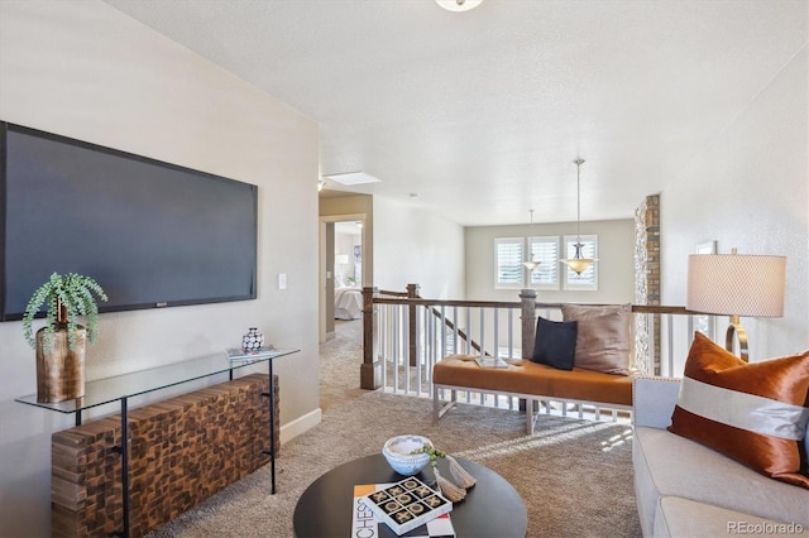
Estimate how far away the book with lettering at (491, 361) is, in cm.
339.8
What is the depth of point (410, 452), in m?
1.665
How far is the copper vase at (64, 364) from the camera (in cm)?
156.8
